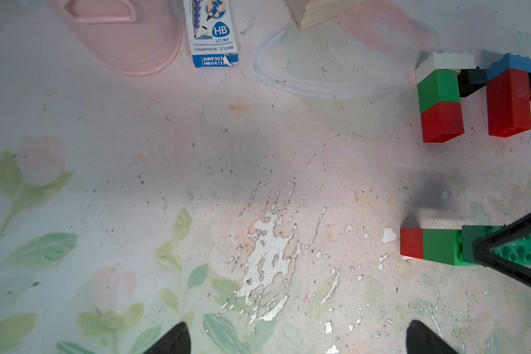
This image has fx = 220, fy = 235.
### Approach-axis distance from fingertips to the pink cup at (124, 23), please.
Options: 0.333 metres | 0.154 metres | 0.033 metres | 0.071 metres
0.154 metres

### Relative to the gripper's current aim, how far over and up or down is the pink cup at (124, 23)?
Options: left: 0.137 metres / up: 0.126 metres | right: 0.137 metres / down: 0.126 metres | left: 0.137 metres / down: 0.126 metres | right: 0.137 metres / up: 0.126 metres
left: 0.137 metres / up: 0.126 metres

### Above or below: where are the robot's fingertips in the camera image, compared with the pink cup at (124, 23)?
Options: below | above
below

